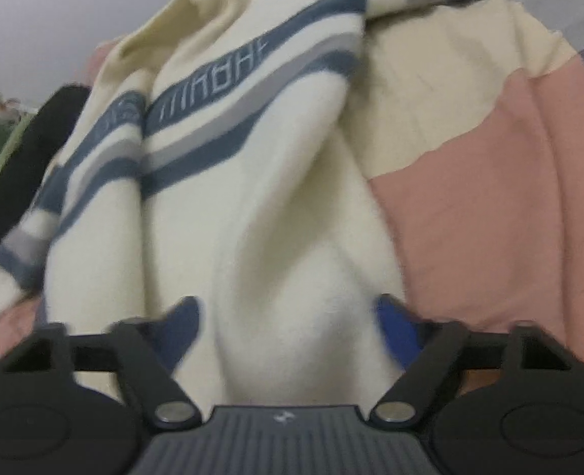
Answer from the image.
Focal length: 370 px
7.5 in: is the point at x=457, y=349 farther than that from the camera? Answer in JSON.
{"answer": false}
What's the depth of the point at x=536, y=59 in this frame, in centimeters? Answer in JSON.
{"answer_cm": 18.0}
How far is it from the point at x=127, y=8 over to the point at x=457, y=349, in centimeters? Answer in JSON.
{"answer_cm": 179.6}
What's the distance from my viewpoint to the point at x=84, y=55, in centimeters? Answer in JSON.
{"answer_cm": 145.8}
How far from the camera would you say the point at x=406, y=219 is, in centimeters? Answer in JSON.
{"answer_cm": 18.4}
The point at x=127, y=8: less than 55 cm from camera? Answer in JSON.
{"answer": false}
